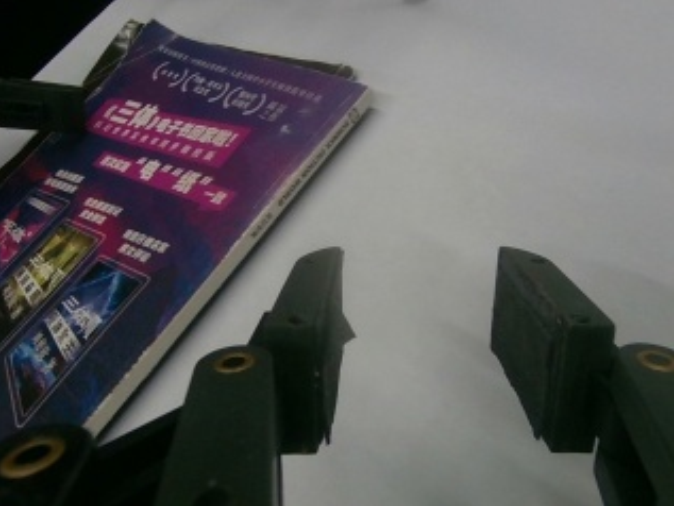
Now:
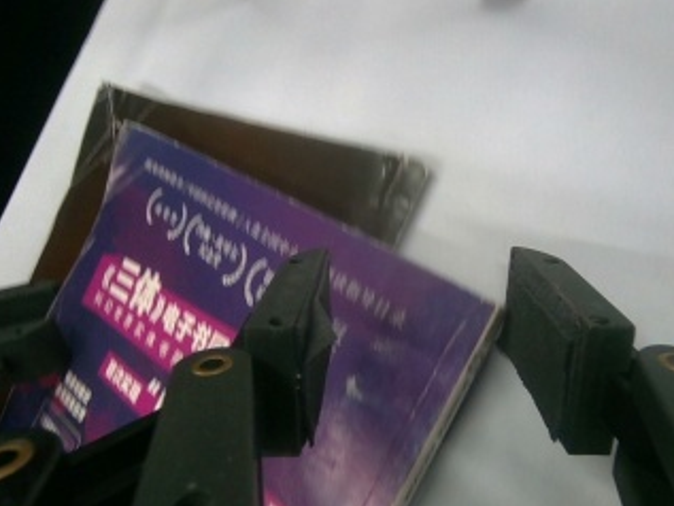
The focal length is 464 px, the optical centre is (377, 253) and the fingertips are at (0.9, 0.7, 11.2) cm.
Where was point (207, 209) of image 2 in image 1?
[204, 69]
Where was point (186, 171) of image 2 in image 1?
[191, 52]
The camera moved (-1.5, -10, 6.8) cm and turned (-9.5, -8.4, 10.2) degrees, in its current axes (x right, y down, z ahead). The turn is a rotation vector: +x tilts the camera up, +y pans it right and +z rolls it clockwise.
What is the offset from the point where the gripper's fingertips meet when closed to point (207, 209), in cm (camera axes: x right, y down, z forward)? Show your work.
Match in image 1: (204, 69)
Lens distortion: small
Corrected for the turn = (204, 69) rotated by (9.5, 8.4, -10.2) degrees = (231, 15)
Disparity in y = 15 - 209 = -194 px
Pixels from centre = 15 - 253 = -238 px
Depth = (focal length * move down - pixels from centre * move ahead) / disparity = (464 * (-10) - (-238) * 6.8) / (-194) = (-4640 - (-1618.4)) / (-194) = -3021.6 / (-194) = 15.6 cm
Right of the camera = (x - centre x) * depth / focal length = (207 - 377) * 15.6 / 464 = -5.7 cm
Down from the camera = (y - centre y) * depth / focal length = (209 - 253) * 15.6 / 464 = -1.5 cm
From the fingertips = (right, down, depth) - fingertips = (-5.7, -1.5, 15.6) - (0.9, 0.7, 11.2) = (-6.6, -2.2, 4.4) cm
Would the fingertips close on that exact spot? no
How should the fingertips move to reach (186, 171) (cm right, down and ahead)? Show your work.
Match in image 1: (191, 52)
Lens distortion: small
Corrected for the turn = (191, 52) rotated by (9.5, 8.4, -10.2) degrees = (214, 0)
Disparity in y = 0 - 171 = -171 px
Pixels from centre = 0 - 253 = -253 px
Depth = (focal length * move down - pixels from centre * move ahead) / disparity = (464 * (-10) - (-253) * 6.8) / (-171) = (-4640 - (-1720.4)) / (-171) = -2919.6 / (-171) = 17.1 cm
Right of the camera = (x - centre x) * depth / focal length = (186 - 377) * 17.1 / 464 = -7.0 cm
Down from the camera = (y - centre y) * depth / focal length = (171 - 253) * 17.1 / 464 = -3.0 cm
From the fingertips = (right, down, depth) - fingertips = (-7.0, -3.0, 17.1) - (0.9, 0.7, 11.2) = (-7.9, -3.7, 5.9) cm
Would the fingertips close on that exact spot? no
